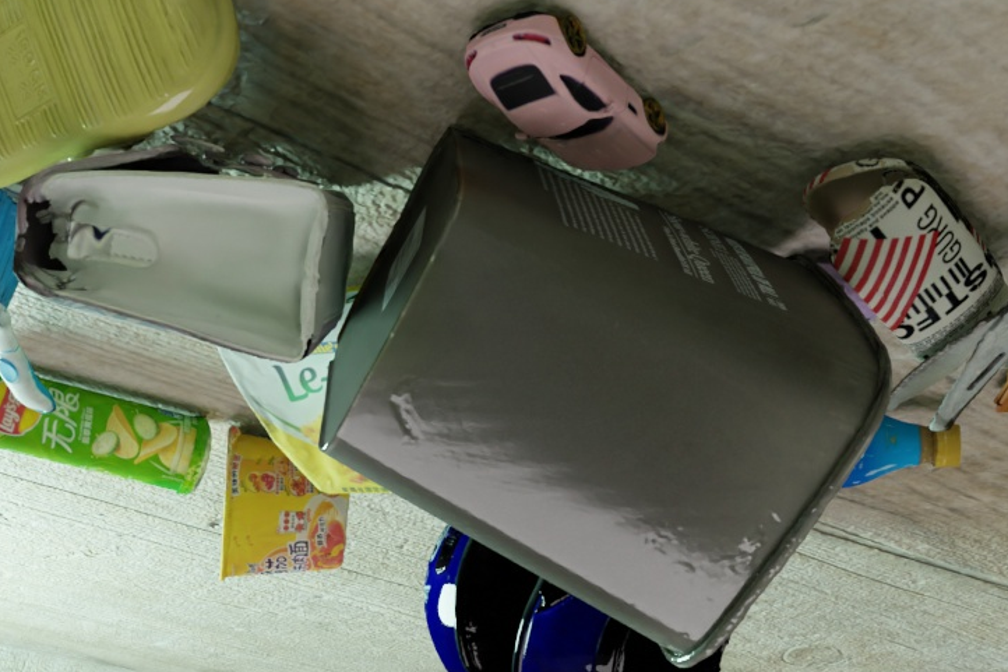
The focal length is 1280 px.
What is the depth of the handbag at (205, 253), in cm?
65.7
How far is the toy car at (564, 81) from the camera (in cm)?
60.9
